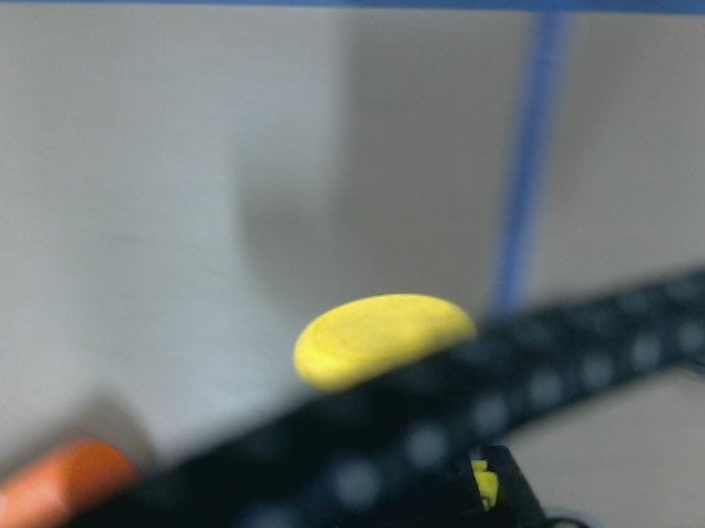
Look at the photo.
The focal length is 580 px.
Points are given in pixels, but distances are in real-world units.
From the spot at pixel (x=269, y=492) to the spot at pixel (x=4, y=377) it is 0.17 m.
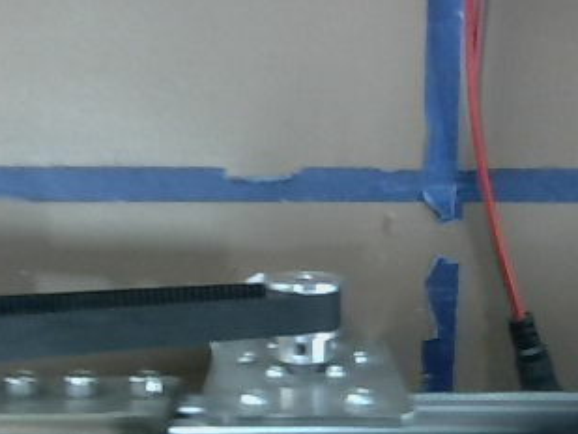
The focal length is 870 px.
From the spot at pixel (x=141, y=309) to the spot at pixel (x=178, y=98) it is 0.07 m.
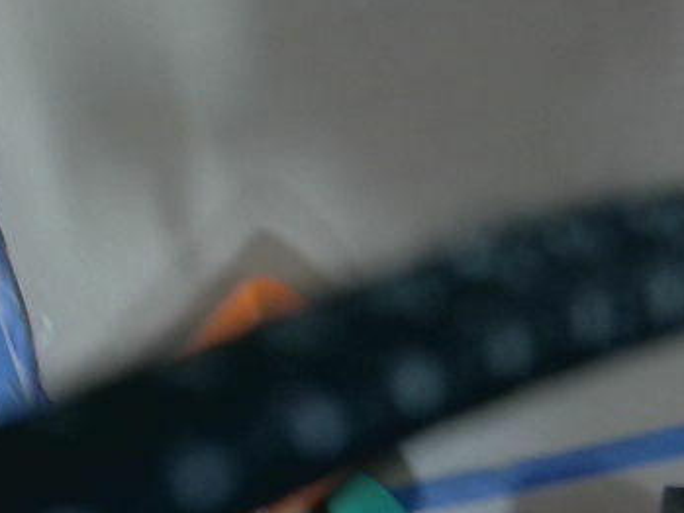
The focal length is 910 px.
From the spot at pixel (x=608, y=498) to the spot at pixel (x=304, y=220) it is 0.12 m.
